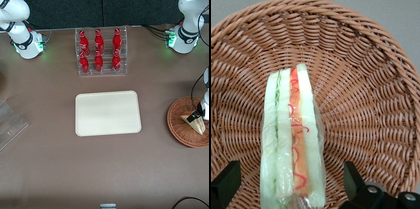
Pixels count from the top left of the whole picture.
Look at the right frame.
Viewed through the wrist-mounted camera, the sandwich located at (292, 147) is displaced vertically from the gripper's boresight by 25 mm up.
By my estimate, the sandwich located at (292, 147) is 139 mm from the camera.
